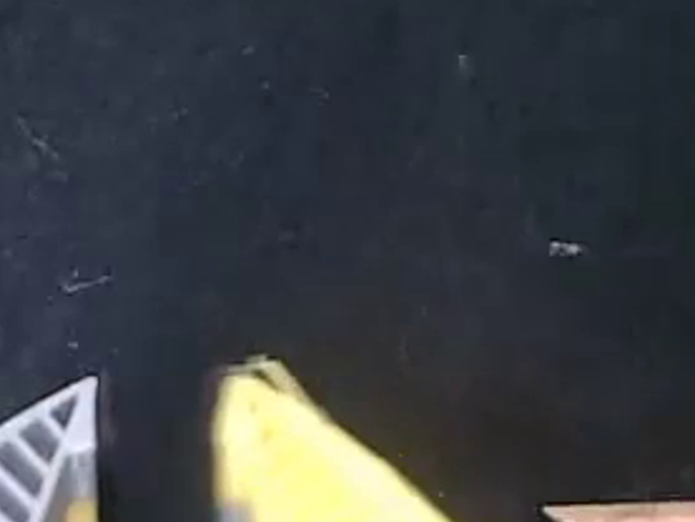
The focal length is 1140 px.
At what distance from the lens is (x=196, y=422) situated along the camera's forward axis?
13.6 centimetres

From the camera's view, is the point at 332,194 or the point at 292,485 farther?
the point at 332,194

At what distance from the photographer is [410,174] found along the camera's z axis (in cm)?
14.3

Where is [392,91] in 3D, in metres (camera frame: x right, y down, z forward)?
(0.005, -0.021, 0.143)

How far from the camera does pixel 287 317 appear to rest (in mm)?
139

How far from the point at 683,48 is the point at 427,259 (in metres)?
0.042

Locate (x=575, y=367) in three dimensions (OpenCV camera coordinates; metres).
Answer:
(0.028, 0.013, 0.147)

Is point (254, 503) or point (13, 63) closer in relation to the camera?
point (254, 503)

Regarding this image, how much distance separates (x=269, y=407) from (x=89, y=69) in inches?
1.83

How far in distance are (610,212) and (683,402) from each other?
2.5cm

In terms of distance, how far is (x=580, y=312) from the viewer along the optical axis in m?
0.147

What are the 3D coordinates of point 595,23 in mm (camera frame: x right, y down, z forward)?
(31, -30, 149)

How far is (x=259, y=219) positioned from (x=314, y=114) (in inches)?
0.58

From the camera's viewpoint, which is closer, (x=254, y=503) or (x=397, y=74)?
(x=254, y=503)

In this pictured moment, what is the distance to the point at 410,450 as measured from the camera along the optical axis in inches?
5.59

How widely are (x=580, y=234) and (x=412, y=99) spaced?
2.7 cm

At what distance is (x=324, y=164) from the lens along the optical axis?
141 millimetres

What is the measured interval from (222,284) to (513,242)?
0.119 ft

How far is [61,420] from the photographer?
0.386 ft

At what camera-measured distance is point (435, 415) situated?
14.3cm

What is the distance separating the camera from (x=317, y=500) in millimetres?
109
